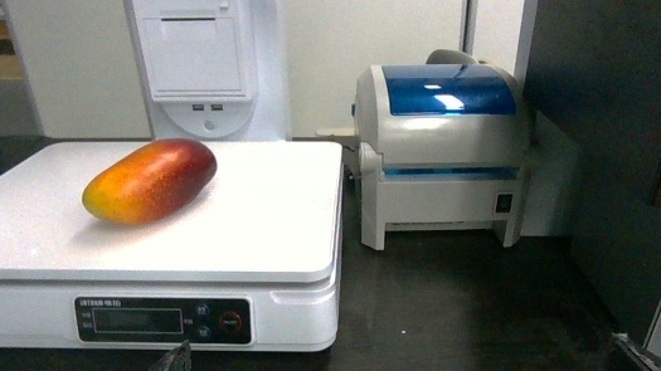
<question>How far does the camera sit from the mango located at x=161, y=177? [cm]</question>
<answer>40.8 cm</answer>
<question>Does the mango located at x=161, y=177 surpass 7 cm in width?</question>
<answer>Nope</answer>
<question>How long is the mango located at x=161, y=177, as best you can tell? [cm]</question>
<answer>11.1 cm</answer>
